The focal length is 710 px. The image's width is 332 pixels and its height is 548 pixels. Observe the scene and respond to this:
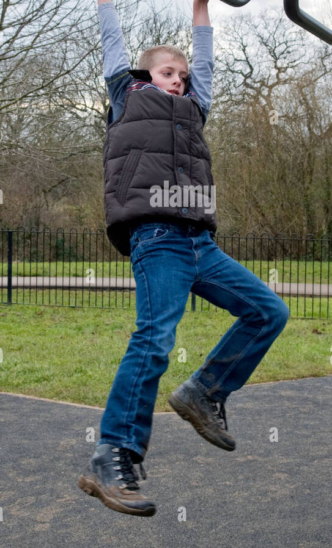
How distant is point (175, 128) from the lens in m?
2.18

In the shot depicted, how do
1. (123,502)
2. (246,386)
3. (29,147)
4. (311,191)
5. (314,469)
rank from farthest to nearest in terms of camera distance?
(311,191), (29,147), (246,386), (314,469), (123,502)

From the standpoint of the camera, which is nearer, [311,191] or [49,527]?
[49,527]

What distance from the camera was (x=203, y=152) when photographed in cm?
227

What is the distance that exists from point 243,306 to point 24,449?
3339 millimetres

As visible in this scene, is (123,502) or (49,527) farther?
(49,527)

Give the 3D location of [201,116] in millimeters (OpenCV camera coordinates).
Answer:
(120, -537, 2369)

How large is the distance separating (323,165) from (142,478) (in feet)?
56.0

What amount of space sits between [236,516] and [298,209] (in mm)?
15098

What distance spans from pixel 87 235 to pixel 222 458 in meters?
14.0

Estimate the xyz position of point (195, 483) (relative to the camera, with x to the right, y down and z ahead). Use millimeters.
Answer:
(191, 1324, 4575)

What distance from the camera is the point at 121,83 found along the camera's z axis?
229 centimetres

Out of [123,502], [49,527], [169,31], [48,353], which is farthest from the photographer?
[169,31]

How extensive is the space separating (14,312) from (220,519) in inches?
316

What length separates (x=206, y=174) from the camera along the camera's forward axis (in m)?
2.24

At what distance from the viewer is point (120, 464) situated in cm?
216

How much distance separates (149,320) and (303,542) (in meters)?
2.14

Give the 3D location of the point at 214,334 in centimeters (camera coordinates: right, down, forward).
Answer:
(65, 81, 949)

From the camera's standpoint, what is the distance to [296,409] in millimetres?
6345

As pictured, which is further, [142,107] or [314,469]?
[314,469]

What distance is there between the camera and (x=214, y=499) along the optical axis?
4.32 metres

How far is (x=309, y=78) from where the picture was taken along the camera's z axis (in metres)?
17.8

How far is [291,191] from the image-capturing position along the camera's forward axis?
60.4 feet
